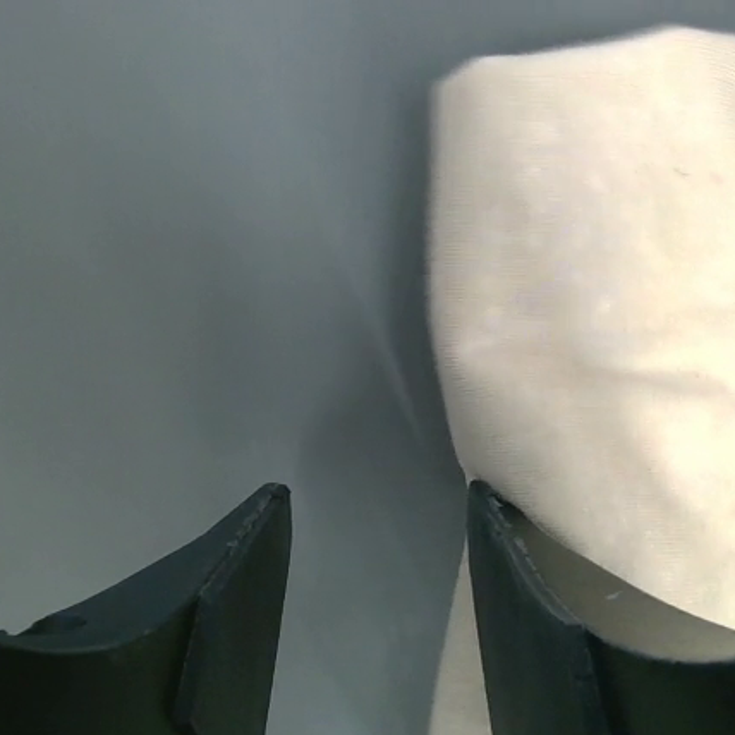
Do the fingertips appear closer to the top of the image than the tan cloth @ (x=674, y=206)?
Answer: no
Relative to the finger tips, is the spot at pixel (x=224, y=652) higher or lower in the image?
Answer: lower
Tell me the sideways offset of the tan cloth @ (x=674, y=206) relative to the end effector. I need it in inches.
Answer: right by 2.3 inches
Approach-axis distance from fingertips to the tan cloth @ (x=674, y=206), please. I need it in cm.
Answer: 3.6 centimetres
